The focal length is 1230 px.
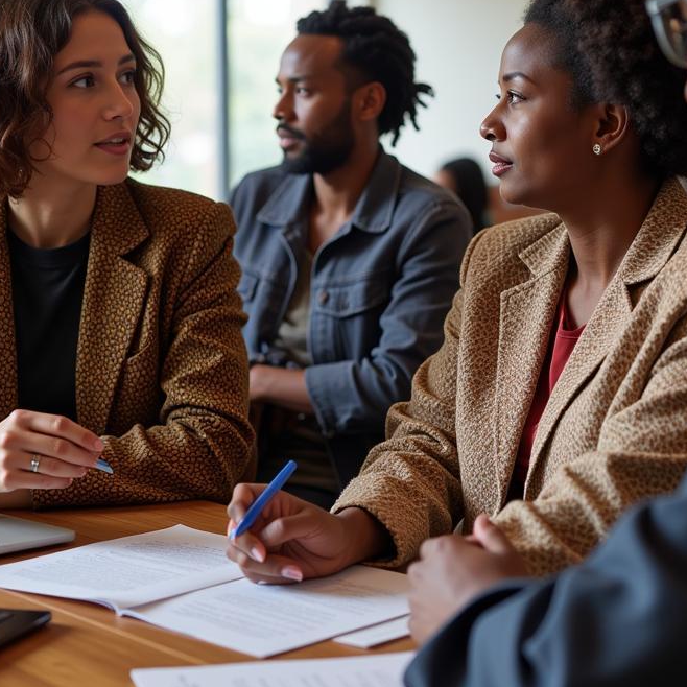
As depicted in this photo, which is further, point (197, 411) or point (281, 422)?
point (281, 422)

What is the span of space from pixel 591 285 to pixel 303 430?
117cm

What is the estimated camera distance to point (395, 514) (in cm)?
139

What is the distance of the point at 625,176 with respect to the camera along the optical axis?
60.2 inches

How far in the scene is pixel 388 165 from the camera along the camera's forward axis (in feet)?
9.04

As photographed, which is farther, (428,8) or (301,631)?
(428,8)

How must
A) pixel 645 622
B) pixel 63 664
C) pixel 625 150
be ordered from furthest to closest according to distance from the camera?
pixel 625 150, pixel 63 664, pixel 645 622

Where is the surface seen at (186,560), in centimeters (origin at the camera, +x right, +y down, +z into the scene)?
(-17, 24, 135)

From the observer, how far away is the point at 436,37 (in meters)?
7.37

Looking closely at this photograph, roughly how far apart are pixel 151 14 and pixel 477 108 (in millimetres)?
1996

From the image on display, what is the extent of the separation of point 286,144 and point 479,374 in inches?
56.0

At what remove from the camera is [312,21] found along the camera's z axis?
9.88 ft

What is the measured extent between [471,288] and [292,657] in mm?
693

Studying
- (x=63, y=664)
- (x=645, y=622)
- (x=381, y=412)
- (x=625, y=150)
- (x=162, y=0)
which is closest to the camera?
(x=645, y=622)

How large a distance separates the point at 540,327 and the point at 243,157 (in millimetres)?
6251

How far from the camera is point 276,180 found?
2950 millimetres

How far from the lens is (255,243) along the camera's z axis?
2.83m

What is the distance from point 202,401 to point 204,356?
0.25ft

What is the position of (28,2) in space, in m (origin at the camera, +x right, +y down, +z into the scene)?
(-0.50, -0.54, 1.90)

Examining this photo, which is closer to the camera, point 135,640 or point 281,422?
point 135,640

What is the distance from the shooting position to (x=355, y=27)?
2978 millimetres

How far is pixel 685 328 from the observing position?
129 centimetres

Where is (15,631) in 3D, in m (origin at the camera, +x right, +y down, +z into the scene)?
(-0.28, 0.25, 1.08)
